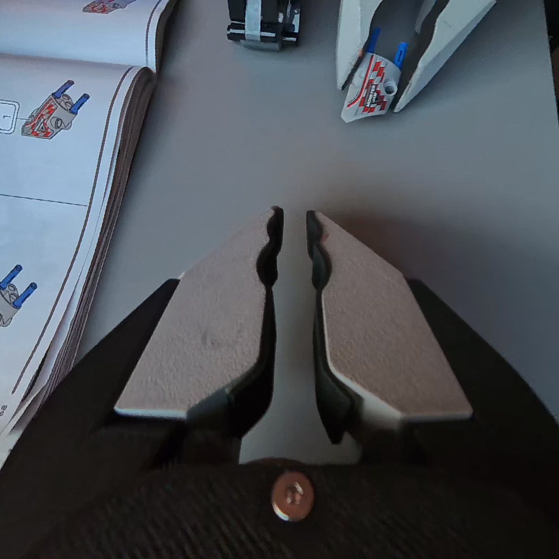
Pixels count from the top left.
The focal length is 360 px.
What's the camera depth reading for the spot at pixel [92, 227]?
Answer: approx. 16.7 centimeters
What's the camera depth reading for the spot at pixel [461, 84]?
Answer: approx. 19.1 centimeters
What's the camera depth reading for the spot at pixel [106, 507]?
Answer: approx. 5.3 centimeters
What's the camera depth reading for the spot at pixel [102, 551]?
Answer: approx. 5.0 centimeters
